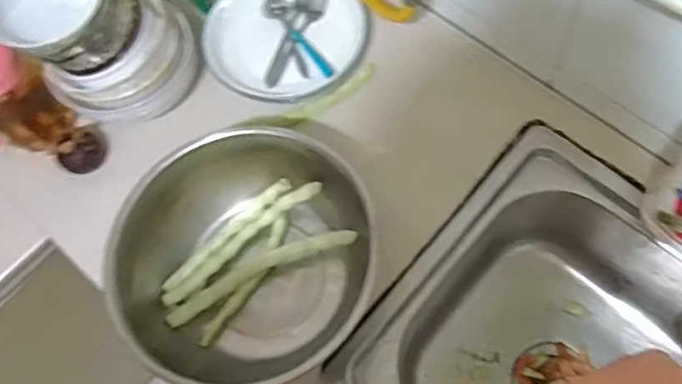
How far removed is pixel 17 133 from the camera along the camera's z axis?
0.83 meters

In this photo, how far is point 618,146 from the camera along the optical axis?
0.77 meters

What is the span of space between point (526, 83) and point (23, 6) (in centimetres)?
61.4

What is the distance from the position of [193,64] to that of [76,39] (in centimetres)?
15.8

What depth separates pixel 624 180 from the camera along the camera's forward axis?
701 millimetres

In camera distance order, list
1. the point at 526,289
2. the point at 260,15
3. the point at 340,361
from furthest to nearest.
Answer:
the point at 526,289
the point at 260,15
the point at 340,361

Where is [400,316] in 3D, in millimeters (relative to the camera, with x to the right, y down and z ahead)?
(68, 139, 699)

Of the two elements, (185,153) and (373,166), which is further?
(373,166)

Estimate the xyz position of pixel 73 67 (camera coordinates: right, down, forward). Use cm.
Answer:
(-29.3, -13.8, 70.9)

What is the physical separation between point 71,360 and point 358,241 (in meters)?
0.65

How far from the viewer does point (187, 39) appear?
0.78m

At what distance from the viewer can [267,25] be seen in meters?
0.85

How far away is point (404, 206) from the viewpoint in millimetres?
812

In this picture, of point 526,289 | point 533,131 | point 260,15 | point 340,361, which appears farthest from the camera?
point 526,289

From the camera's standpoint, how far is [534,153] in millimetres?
737

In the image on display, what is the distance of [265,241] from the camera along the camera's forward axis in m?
0.73

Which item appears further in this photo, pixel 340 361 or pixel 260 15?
pixel 260 15

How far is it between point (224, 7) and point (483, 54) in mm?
349

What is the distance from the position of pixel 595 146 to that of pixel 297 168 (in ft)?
1.25

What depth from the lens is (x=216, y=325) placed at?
70.6 cm

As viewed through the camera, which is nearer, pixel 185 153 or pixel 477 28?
pixel 185 153

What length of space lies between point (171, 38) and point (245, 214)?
224mm

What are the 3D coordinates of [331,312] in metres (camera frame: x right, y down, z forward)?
(-0.009, 0.133, 0.698)
